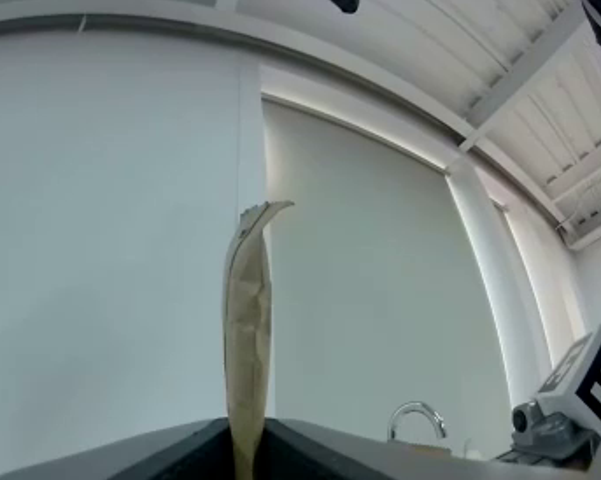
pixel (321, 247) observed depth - 105.8cm.
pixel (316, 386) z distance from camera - 73.9cm.
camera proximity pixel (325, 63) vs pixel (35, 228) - Pixel (35, 228).
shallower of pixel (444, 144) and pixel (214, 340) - Pixel (214, 340).
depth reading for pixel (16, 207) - 43.2cm.
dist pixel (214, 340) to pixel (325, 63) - 188.5cm.
